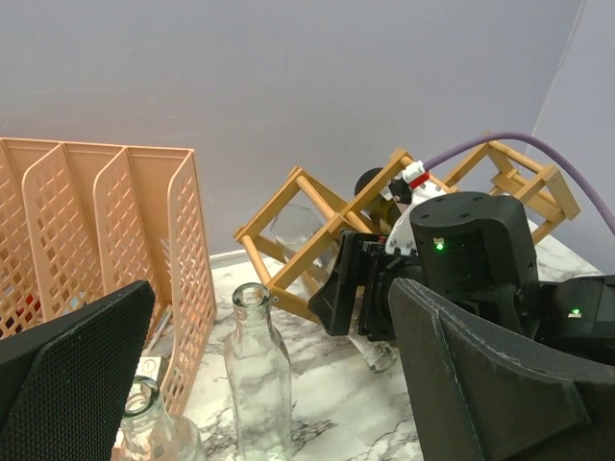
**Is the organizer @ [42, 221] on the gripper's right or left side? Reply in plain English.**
Going by the photo, left.

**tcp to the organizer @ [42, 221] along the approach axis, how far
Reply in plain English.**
23.4 cm along the approach axis.

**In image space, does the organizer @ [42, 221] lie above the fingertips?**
Yes.

